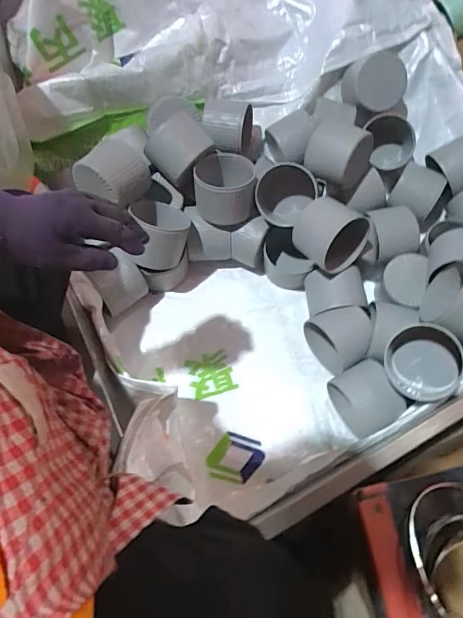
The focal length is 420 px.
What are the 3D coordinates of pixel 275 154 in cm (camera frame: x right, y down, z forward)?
(8.8, -31.1, 82.4)

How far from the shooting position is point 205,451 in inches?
27.29

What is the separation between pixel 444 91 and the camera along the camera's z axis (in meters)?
0.837

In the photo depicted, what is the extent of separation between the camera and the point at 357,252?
0.715m

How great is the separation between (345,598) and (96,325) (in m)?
0.586

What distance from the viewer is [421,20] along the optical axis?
82.5cm

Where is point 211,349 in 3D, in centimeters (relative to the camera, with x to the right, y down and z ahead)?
(-3.7, 7.5, 77.4)

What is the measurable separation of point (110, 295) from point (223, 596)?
19.47 inches

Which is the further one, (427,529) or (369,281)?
(369,281)

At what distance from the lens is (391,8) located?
84.0cm

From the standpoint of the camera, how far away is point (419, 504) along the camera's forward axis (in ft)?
1.187

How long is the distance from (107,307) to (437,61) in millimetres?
823

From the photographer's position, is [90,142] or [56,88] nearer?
[56,88]

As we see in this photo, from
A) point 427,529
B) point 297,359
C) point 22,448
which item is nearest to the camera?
point 22,448

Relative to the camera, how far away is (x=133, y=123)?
810 millimetres

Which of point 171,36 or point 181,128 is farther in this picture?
point 171,36

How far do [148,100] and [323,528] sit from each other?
0.767m

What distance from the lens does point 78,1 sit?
72.8cm

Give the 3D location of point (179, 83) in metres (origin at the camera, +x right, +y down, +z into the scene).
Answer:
(-0.101, -0.440, 0.797)

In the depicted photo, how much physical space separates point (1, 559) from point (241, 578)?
199mm

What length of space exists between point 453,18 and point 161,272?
2.758 feet

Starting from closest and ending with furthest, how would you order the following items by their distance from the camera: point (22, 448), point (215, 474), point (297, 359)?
point (22, 448), point (215, 474), point (297, 359)

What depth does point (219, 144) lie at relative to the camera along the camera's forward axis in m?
0.758
